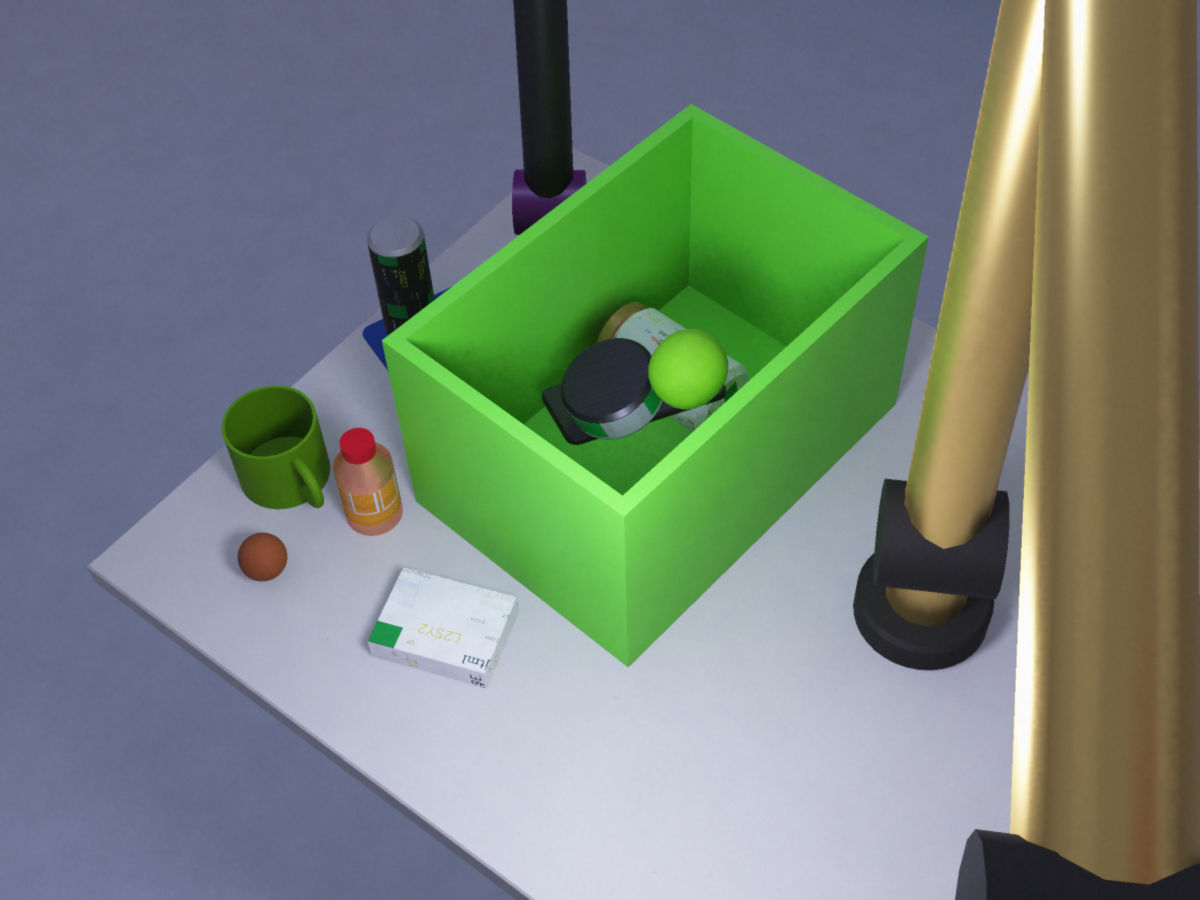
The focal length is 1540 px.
The bottle at (x=367, y=483) appears at a camera distance of 1.32 m.
The distance separating the bottle at (x=367, y=483) and the can at (x=400, y=269) is roughly 0.22 m.
Seen from the camera, the mug at (x=275, y=433) lies at a depth of 1.44 m.
From where the picture was taken, the point at (x=613, y=458) is about 1.42 m away.
Measured point to point, the mug at (x=275, y=433) and the box at (x=444, y=627) are 0.28 m apart.
Checking the point at (x=435, y=157) against the point at (x=515, y=230), the one with less depth is the point at (x=515, y=230).
